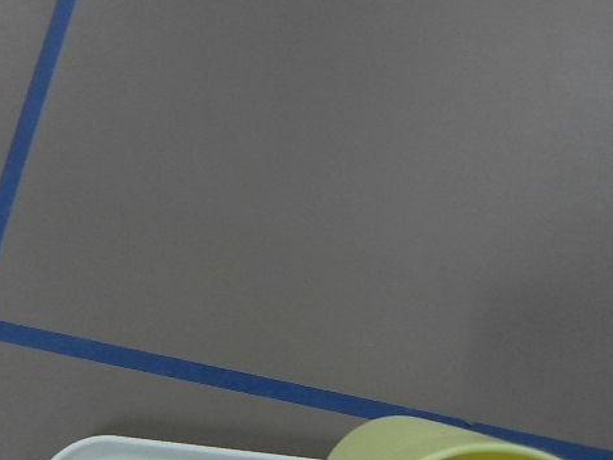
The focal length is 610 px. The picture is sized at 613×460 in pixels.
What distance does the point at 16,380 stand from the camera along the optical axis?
0.980ft

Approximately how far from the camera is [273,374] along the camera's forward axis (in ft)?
1.033

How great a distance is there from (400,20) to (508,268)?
6.11 inches

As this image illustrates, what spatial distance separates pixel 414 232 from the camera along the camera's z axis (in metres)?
0.338

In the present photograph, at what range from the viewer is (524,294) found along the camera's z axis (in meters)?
0.339

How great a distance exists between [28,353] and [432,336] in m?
0.211

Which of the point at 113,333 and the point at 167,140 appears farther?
the point at 167,140

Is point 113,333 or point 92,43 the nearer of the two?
point 113,333

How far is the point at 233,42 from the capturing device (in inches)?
13.64

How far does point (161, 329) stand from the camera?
0.312 meters

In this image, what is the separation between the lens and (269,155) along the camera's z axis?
33.7cm

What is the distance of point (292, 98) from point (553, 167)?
0.154 meters

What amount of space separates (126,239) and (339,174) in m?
0.121

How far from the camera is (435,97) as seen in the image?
0.354 meters

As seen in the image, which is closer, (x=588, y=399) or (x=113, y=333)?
(x=113, y=333)

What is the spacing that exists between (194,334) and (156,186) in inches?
3.23

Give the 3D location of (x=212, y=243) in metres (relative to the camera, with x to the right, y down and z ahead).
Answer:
(-0.050, 0.007, 0.324)

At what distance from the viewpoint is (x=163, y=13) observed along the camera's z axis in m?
0.345

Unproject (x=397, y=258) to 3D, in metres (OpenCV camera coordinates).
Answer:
(0.050, 0.016, 0.334)

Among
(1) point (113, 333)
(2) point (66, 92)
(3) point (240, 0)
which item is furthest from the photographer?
(3) point (240, 0)

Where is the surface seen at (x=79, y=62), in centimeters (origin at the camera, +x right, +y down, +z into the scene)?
(-12.5, -9.2, 33.4)

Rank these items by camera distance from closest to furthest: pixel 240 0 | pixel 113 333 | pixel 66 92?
pixel 113 333, pixel 66 92, pixel 240 0

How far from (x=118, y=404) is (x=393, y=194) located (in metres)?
0.183
